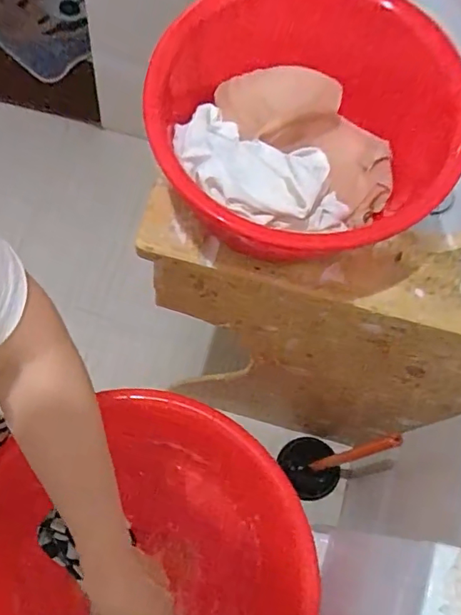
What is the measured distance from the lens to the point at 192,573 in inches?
28.90

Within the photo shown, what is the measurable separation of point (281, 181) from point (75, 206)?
3.802ft

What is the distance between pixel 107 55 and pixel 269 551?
1349 mm

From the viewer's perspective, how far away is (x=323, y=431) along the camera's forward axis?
128.3 centimetres

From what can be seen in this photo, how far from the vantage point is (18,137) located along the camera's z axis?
1.542 m

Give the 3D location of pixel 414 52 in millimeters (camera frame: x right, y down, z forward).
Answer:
(179, -247, 621)

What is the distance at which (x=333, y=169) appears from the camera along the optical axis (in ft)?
2.117

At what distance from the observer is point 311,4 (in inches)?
24.34

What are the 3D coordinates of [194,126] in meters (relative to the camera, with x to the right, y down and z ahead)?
(-0.046, -0.178, 0.575)

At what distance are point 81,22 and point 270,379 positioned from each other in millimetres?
1388

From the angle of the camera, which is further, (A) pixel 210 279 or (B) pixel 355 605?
(B) pixel 355 605

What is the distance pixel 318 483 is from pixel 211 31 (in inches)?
41.20

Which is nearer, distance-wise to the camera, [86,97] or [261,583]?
[261,583]

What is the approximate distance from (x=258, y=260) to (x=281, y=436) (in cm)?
84.9

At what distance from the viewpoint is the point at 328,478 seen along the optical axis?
128.8 centimetres

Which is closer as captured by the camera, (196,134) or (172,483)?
(196,134)

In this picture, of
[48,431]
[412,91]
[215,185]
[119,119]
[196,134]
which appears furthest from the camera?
[119,119]

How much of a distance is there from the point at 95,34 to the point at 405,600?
1.504 metres

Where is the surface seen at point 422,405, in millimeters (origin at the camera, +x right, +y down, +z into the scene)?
(328, 191, 925)

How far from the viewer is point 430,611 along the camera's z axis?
0.557 m

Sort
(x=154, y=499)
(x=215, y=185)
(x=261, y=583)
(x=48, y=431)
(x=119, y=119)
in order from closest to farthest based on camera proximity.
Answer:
(x=48, y=431) → (x=215, y=185) → (x=261, y=583) → (x=154, y=499) → (x=119, y=119)

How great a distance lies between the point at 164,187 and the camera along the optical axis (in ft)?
2.134

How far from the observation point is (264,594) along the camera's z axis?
70.3cm
